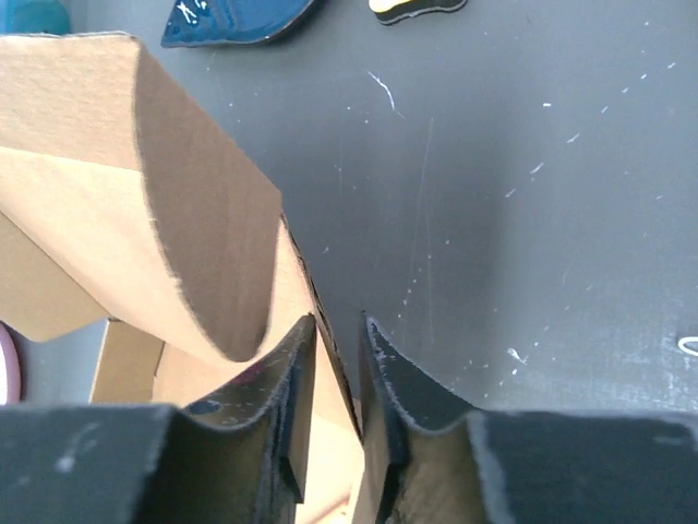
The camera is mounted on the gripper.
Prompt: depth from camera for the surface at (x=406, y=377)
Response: Its depth is about 92 millimetres.

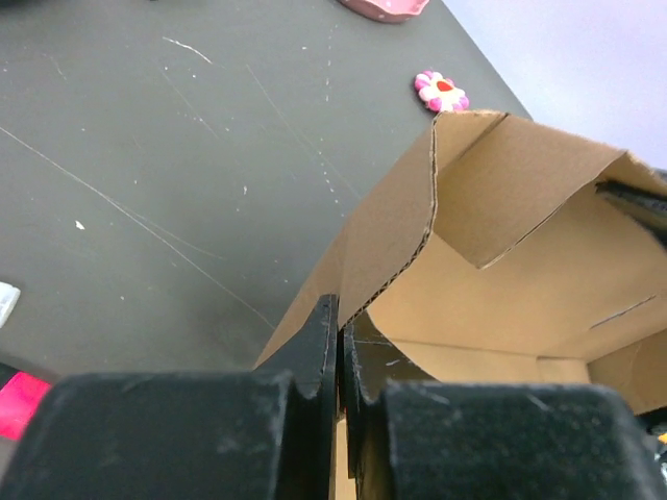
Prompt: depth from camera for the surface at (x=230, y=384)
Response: Its depth is about 34 millimetres.

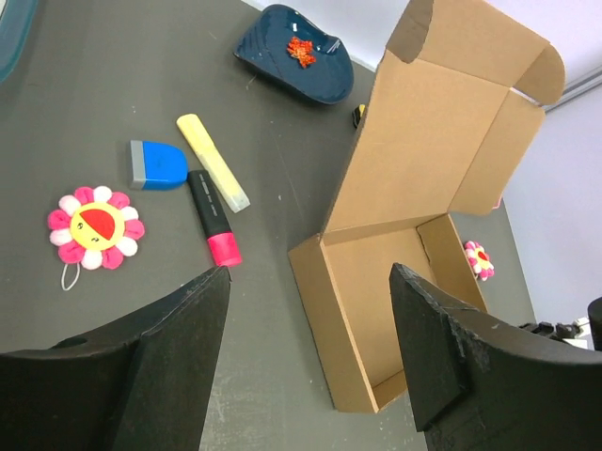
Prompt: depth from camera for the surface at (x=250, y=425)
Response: Its depth is about 337 millimetres.

